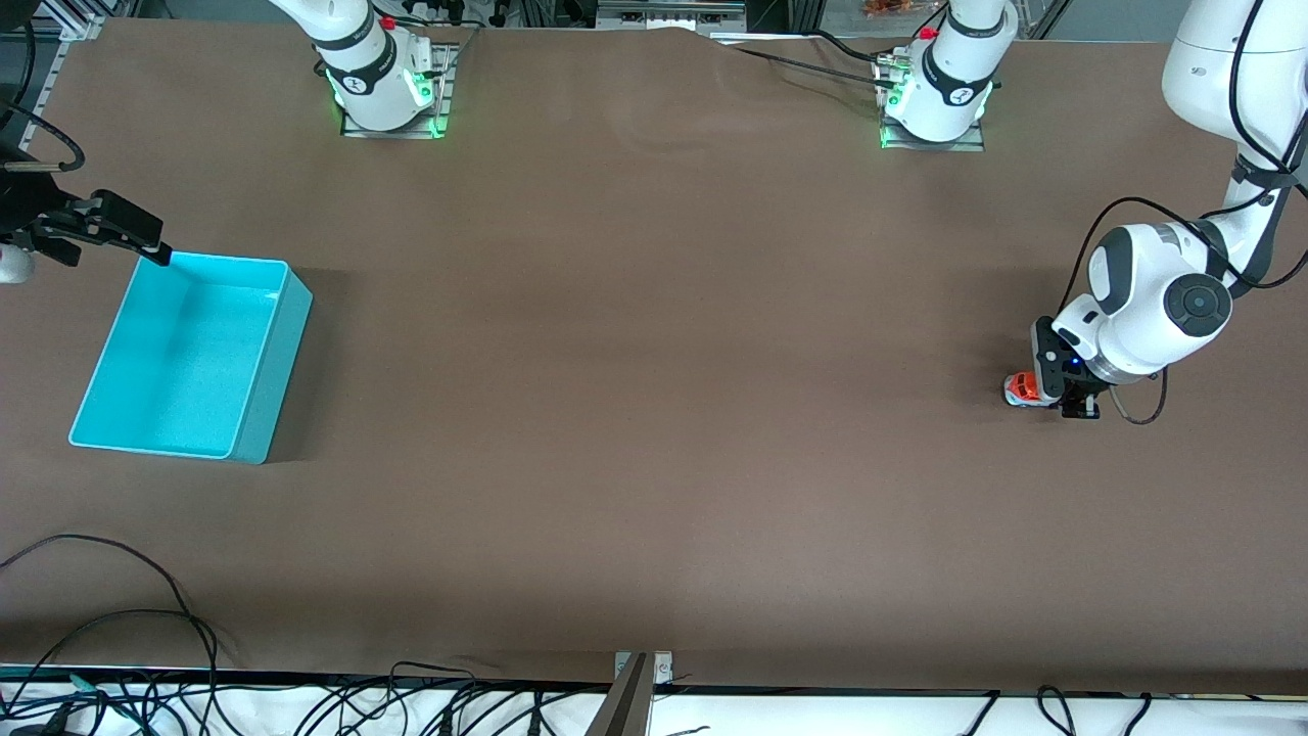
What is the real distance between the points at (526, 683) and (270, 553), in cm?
43.9
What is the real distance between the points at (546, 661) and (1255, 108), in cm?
105.2
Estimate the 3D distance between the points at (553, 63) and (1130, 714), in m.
1.44
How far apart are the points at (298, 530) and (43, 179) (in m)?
0.63
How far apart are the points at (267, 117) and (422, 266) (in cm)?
45.9
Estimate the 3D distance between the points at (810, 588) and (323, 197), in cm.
107.3
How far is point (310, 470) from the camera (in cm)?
105.2
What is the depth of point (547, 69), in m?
1.30
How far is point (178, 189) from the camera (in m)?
1.23
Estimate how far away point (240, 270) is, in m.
1.10
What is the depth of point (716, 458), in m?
1.06
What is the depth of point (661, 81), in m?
1.27
